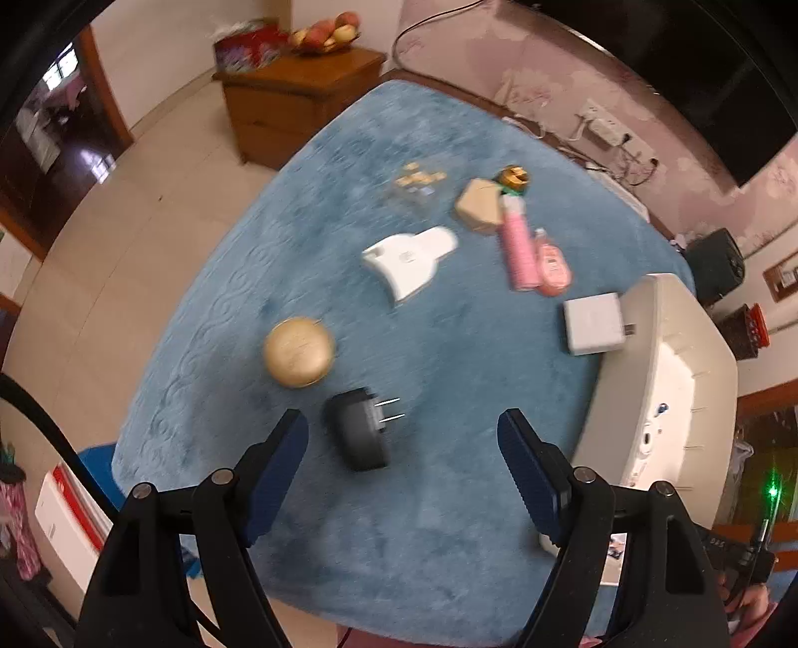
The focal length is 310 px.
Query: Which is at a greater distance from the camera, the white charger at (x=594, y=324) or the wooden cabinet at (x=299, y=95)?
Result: The wooden cabinet.
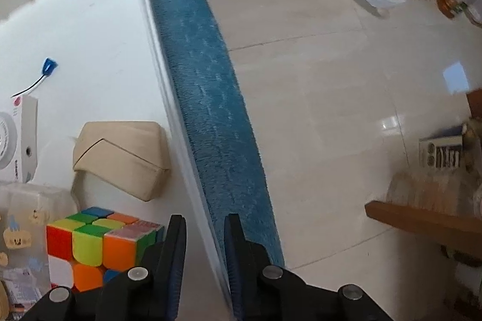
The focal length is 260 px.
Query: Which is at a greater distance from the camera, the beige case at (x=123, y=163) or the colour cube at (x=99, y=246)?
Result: The beige case.
